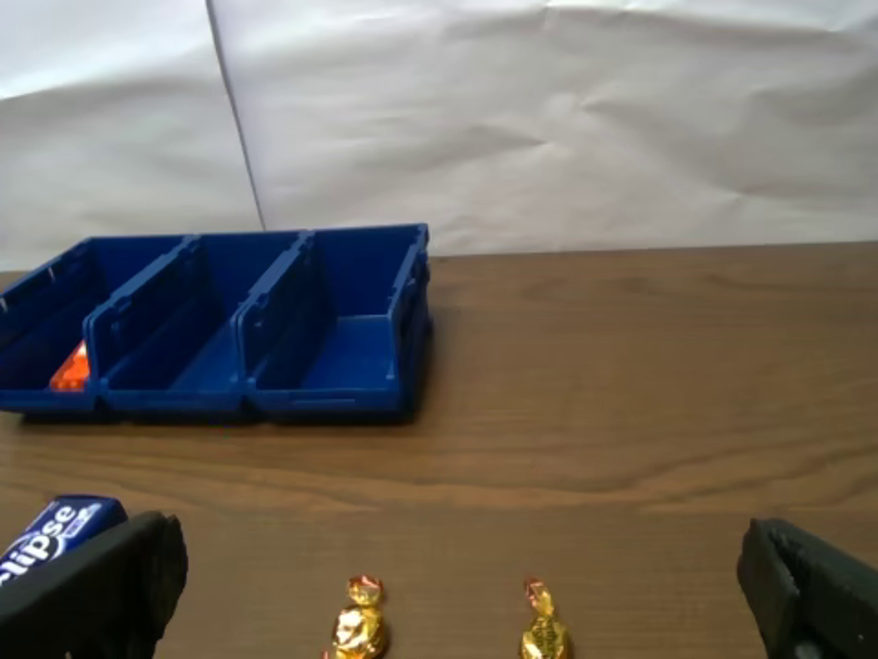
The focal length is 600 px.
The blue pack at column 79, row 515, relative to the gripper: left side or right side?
left
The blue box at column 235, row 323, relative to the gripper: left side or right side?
left
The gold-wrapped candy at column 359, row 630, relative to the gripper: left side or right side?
left
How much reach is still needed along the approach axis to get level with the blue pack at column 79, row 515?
5.7 inches
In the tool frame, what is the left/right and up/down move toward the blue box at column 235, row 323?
left 5.7 inches, down 3.5 inches
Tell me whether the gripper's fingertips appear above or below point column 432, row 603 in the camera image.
above
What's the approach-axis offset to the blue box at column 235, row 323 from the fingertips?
9.5 inches
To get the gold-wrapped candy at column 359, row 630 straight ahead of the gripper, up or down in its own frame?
down
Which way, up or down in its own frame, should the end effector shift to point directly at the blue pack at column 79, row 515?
down
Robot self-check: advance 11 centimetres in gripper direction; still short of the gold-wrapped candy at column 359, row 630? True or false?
false
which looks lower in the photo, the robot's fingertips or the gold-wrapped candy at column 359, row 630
the gold-wrapped candy at column 359, row 630
